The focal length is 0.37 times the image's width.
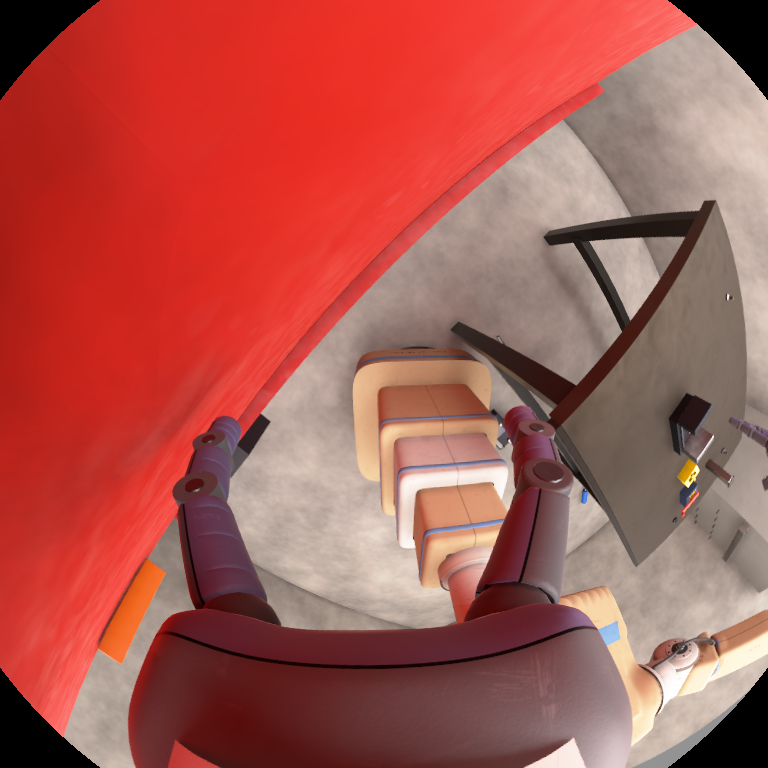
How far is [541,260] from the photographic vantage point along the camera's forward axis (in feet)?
3.374

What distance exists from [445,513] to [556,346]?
3.383ft

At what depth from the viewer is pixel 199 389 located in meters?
0.109

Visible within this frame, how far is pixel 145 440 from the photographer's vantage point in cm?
7.7

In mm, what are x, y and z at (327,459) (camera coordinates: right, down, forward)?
(-268, 358, 1314)

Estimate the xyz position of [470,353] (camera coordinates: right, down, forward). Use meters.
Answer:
(0.362, -0.128, 1.162)

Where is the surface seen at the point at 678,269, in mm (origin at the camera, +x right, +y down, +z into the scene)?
(539, -210, 296)

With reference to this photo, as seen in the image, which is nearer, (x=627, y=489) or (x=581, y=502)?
(x=627, y=489)

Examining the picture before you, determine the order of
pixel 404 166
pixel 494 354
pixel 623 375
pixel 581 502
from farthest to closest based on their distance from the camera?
pixel 581 502
pixel 494 354
pixel 623 375
pixel 404 166

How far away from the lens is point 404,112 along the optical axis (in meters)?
0.052

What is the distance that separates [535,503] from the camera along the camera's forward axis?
0.068 m

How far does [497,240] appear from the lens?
1.001 m

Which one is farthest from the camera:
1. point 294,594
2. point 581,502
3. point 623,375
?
point 294,594

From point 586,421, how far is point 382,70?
48.8cm

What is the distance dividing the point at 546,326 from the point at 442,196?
949 millimetres

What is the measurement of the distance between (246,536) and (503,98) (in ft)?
6.708

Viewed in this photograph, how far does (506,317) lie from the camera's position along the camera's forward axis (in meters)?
1.113

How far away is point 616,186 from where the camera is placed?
859mm

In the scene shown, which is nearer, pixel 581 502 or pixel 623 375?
pixel 623 375

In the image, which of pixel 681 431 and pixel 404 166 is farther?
pixel 681 431

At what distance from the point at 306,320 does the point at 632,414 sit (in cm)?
55.7

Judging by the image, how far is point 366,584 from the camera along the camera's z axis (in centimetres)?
171.2

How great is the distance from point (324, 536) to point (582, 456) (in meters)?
1.516
